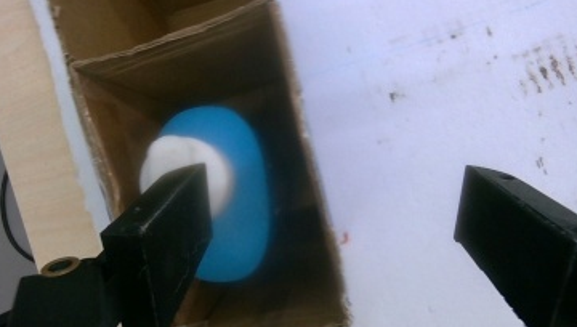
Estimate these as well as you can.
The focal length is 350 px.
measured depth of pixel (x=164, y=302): 7.5cm.
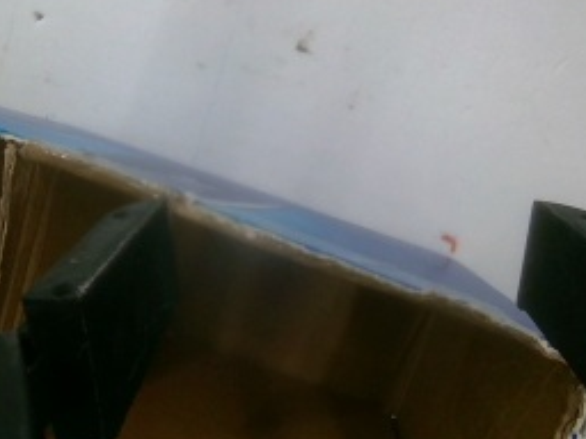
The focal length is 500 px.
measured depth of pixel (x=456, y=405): 19.6cm.
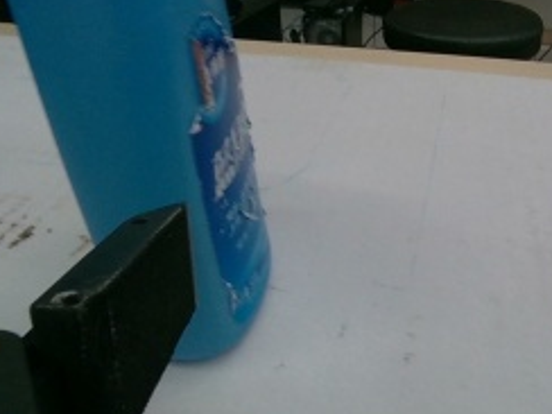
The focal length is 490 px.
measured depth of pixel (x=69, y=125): 13.2cm.
